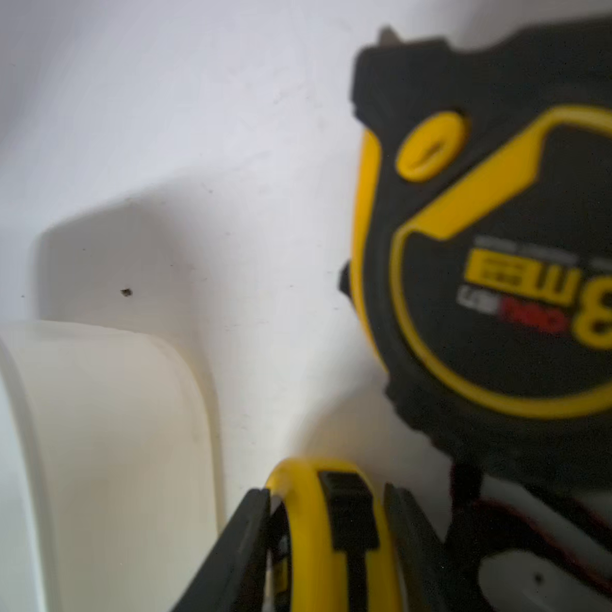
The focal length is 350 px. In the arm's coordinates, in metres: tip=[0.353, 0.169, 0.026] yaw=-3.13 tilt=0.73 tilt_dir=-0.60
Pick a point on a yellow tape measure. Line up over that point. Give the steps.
Yellow tape measure: at (332, 538)
Going straight down, the gripper lands at: (327, 505)
Error right in the picture ~ 0.009 m
Error up in the picture ~ 0.002 m
Picture right, in the arm's axes = (cos(yaw), sin(yaw)) = (cos(-3.13), sin(-3.13)) = (-1.000, -0.012)
Picture up, in the arm's axes = (-sin(yaw), cos(yaw)) = (0.012, -1.000)
Move = error right * picture right + error up * picture up = 0.009 * (-1.000, -0.012) + 0.002 * (0.012, -1.000) = (-0.009, -0.002) m
Target = tip + move = (0.353, 0.169) + (-0.009, -0.002) = (0.344, 0.167) m
Length of the move = sqrt((-0.009)**2 + (-0.002)**2) = 0.009 m
Lined up before the move (within 0.02 m)? 0.009 < 0.02, so yes
